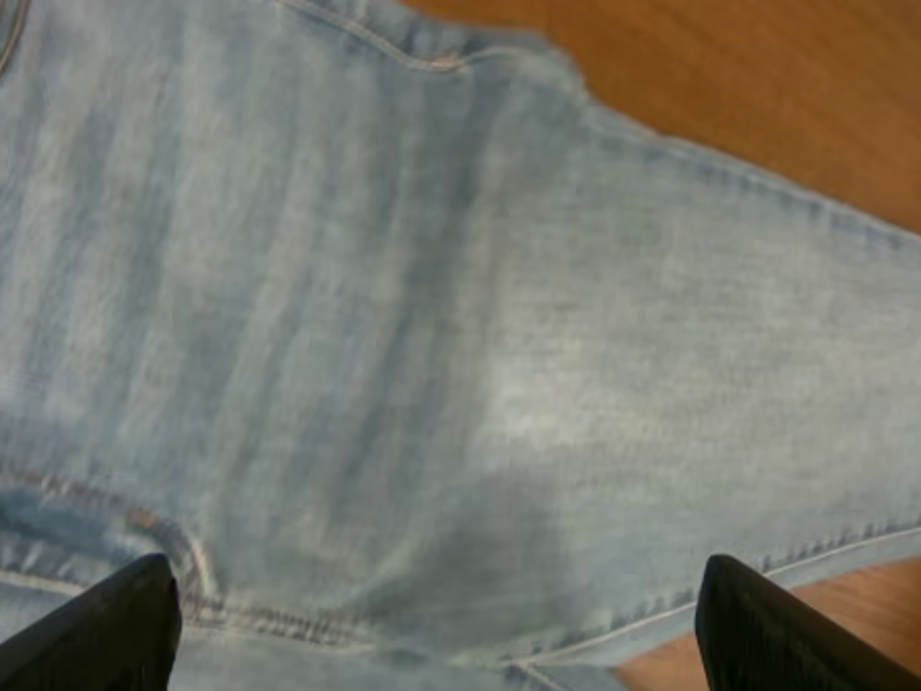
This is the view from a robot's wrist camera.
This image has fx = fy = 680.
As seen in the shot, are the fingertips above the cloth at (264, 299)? no
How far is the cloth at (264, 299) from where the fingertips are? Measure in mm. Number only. 158
